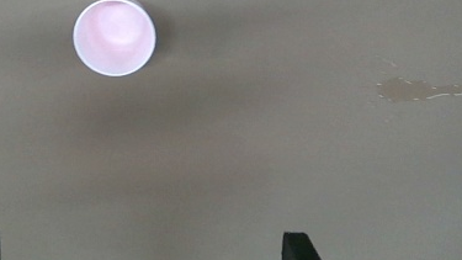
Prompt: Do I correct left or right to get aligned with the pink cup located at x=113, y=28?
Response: Left

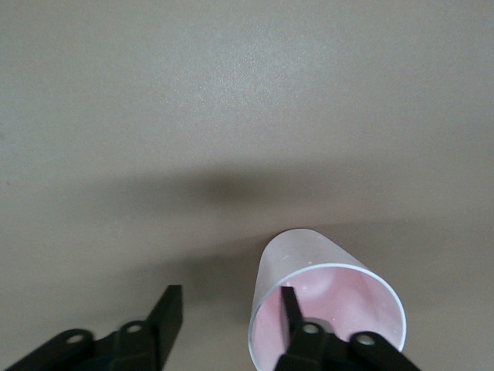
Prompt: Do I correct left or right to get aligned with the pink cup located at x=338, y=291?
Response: Right

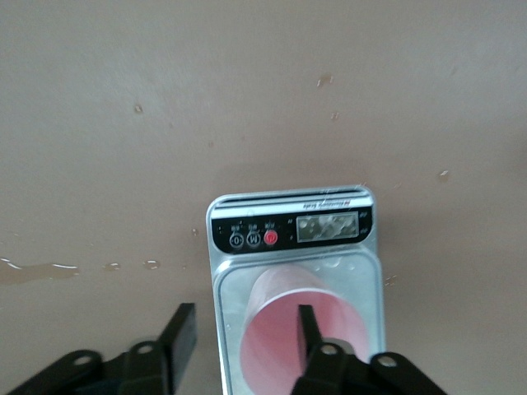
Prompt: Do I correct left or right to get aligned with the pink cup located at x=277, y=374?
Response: Right

